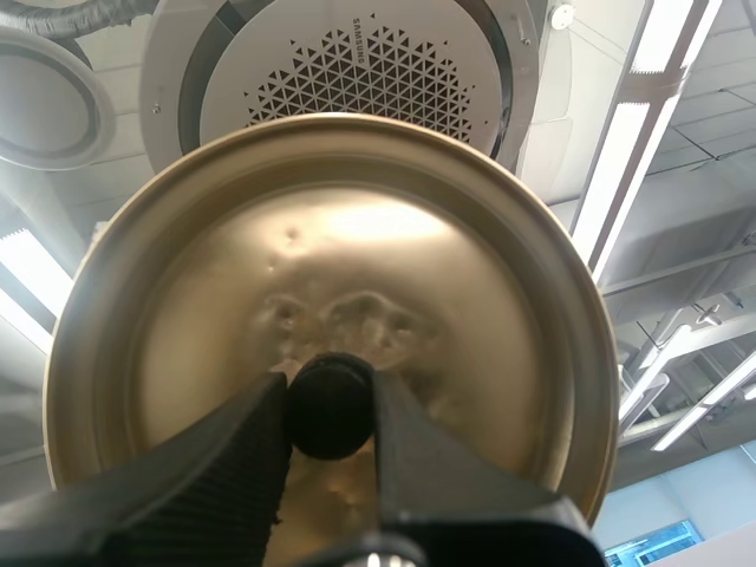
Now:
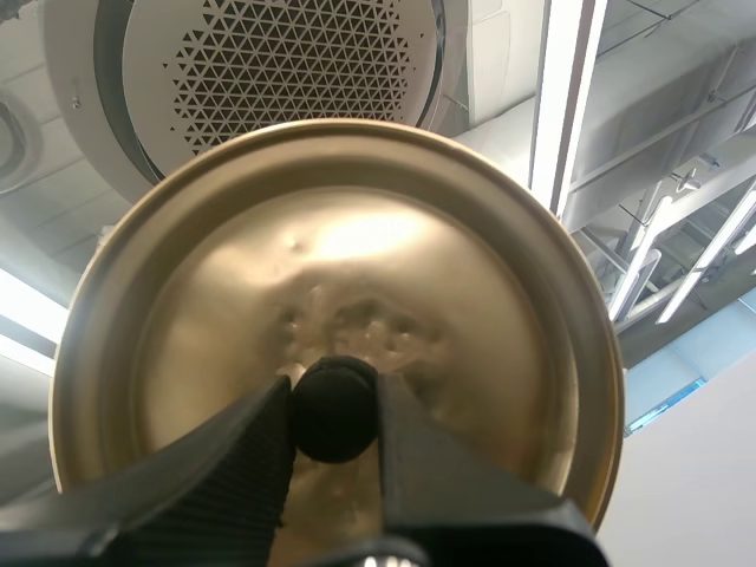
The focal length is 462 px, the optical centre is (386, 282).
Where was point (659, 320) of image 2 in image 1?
[655, 447]
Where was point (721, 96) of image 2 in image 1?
[755, 242]
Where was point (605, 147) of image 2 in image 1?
[635, 262]
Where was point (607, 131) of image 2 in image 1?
[639, 248]
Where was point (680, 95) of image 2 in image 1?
[717, 231]
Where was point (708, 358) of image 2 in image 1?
[699, 500]
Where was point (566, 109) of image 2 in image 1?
[605, 219]
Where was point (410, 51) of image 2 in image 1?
[472, 133]
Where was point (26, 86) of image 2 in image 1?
[115, 82]
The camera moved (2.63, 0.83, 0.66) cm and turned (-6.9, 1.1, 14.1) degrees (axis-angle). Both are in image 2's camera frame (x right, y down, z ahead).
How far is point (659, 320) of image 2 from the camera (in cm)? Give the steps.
Match in image 1: (655, 447)
Lens distortion: small
With the camera's turn undone = (655, 447) rotated by (6.9, -1.1, -14.1) degrees = (661, 320)
Shift in x = 661 − 659 = 2 px, too small to triangulate
Depth ≈ 523.3 cm
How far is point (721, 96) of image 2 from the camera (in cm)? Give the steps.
Match in image 1: (755, 242)
Lens distortion: small
With the camera's turn undone = (755, 242) rotated by (6.9, -1.1, -14.1) degrees = (723, 97)
Shift in x = 723 − 721 = 2 px, too small to triangulate
Depth ≈ 322.6 cm
